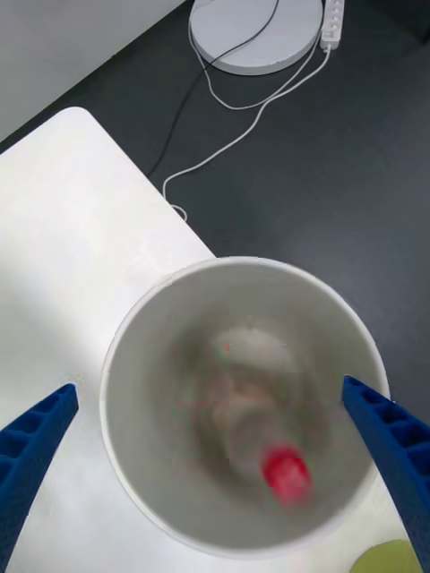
Question: Of the bottle at (x=282, y=470) and the point at (x=160, y=146), which one is farther from the camera?
Options: the point at (x=160, y=146) | the bottle at (x=282, y=470)
Answer: the point at (x=160, y=146)

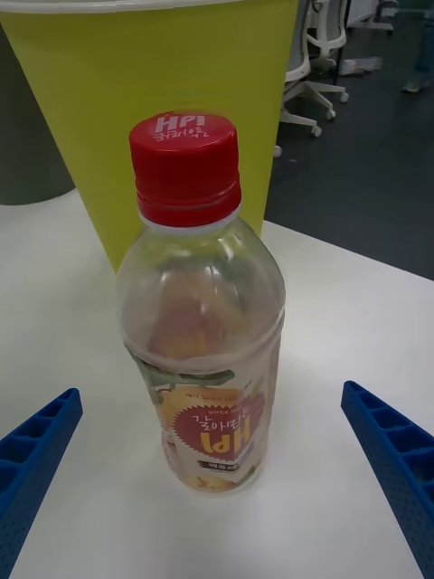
Question: Of the point at (x=402, y=185) and the plastic bottle at (x=203, y=317), which one is farther from the camera?
Options: the point at (x=402, y=185) | the plastic bottle at (x=203, y=317)
Answer: the point at (x=402, y=185)

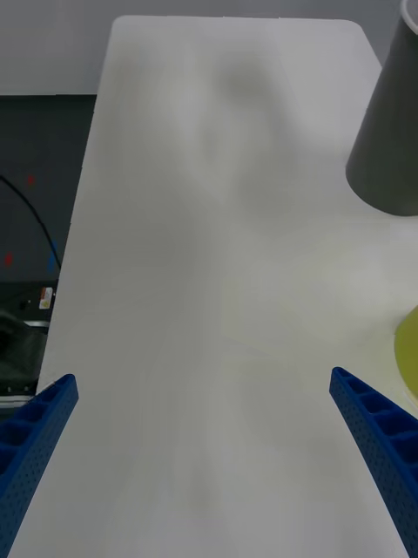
Question: Of the gray bin at (x=391, y=131) and the point at (x=221, y=95), which one is farther from the camera?
Options: the point at (x=221, y=95) | the gray bin at (x=391, y=131)
Answer: the point at (x=221, y=95)

